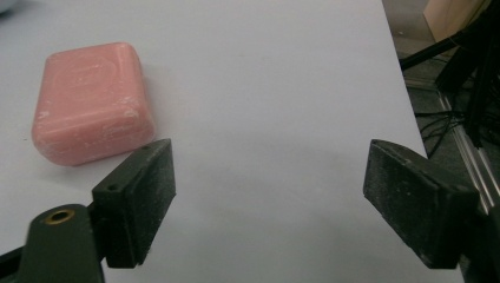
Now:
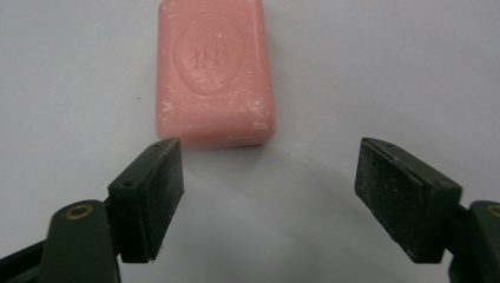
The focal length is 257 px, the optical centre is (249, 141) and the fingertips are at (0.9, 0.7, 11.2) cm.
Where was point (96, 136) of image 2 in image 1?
out of view
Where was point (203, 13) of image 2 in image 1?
[82, 57]
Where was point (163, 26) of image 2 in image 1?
[48, 68]
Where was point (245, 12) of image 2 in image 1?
[118, 52]
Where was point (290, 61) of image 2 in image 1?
[168, 91]
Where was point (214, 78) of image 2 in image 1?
[90, 90]
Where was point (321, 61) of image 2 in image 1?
[193, 88]
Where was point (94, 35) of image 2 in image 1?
out of view
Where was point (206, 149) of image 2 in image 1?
[89, 159]
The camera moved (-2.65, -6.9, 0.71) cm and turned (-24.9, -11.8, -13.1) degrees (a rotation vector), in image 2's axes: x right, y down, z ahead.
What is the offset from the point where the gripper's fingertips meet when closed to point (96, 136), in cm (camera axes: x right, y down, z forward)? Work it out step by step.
Same point in image 1: out of view, so can't triangulate
Estimated depth ≈ 13.9 cm
Right of the camera = (x − centre x) × depth / focal length = (96 − 249) × 13.9 / 257 = -8.3 cm
Down from the camera = (y − centre y) × depth / focal length = (136 − 141) × 13.9 / 257 = -0.3 cm
Offset = (right, down, depth) − fingertips = (-8.3, -0.3, 13.9) − (0.9, 0.7, 11.2) = (-9.2, -1.0, 2.7) cm
Would the fingertips close on that exact spot? no
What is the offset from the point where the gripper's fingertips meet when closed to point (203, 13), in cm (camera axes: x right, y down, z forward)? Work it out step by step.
Same point in image 1: (82, 57)
Lens distortion: small
Corrected for the turn = (82, 57) rotated by (24.9, 11.8, 13.1) degrees = (152, -119)
Disparity in y = -119 − 13 = -132 px
Pixels from centre = -119 − 141 = -260 px
Depth = (focal length × move down − pixels from centre × move ahead) / disparity = (257 × (-6.9) − (-260) × 0.71) / (-132) = (-1773.3 − (-184.6)) / (-132) = -1588.7 / (-132) = 12.0 cm
Right of the camera = (x − centre x) × depth / focal length = (203 − 249) × 12.0 / 257 = -2.1 cm
Down from the camera = (y − centre y) × depth / focal length = (13 − 141) × 12.0 / 257 = -6.0 cm
Offset = (right, down, depth) − fingertips = (-2.1, -6.0, 12.0) − (0.9, 0.7, 11.2) = (-3.0, -6.7, 0.8) cm
Would the fingertips close on that exact spot? no
